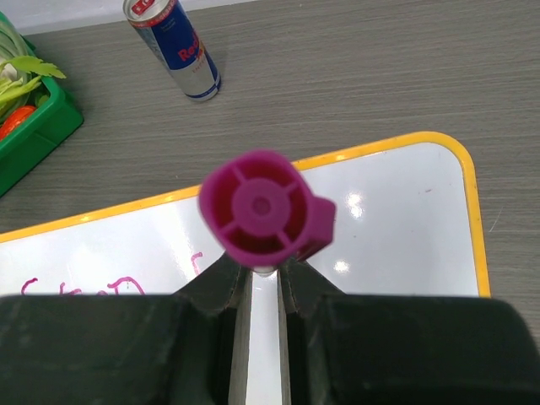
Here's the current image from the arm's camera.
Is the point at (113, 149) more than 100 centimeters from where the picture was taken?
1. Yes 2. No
2.

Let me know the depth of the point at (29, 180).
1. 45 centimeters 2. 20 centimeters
1.

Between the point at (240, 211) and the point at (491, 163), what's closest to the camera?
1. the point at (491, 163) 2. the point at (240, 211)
2.

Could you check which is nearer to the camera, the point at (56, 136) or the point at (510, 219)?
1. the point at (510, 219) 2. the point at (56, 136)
1.

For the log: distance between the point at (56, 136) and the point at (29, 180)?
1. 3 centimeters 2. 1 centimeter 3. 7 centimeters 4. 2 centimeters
3.

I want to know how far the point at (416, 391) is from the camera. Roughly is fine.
3 centimeters

